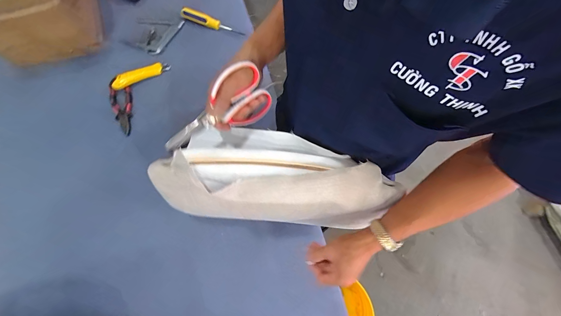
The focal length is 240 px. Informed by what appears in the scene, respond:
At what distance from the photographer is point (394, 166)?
423 mm

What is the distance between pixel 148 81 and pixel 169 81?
0.054 m

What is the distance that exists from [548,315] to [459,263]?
17.06 inches

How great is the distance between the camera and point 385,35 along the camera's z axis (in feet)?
0.661

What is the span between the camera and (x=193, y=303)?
520 mm

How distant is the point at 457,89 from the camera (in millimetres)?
191

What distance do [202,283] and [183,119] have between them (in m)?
0.425

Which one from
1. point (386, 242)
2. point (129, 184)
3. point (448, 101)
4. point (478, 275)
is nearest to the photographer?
point (448, 101)

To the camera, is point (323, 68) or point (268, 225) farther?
point (268, 225)

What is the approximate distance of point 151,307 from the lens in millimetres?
509

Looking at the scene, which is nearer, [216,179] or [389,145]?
[389,145]

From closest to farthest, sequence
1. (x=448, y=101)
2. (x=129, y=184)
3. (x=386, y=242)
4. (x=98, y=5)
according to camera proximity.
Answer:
(x=448, y=101), (x=386, y=242), (x=129, y=184), (x=98, y=5)

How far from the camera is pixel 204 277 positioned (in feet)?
1.785

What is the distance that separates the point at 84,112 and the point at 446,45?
940mm

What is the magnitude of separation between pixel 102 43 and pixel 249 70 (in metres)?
0.570

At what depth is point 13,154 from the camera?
25.01 inches

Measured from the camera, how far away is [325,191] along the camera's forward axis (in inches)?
15.02

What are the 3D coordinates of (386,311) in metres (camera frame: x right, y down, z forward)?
(0.535, 0.778, 1.205)

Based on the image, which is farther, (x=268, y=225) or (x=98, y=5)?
(x=98, y=5)

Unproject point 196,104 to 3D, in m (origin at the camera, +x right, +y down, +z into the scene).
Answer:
(-0.244, -0.156, 0.691)

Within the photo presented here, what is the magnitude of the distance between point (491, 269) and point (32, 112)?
200.1 centimetres

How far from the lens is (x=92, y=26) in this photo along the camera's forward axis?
27.43 inches

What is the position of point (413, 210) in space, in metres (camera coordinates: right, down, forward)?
(0.204, 0.081, 0.365)
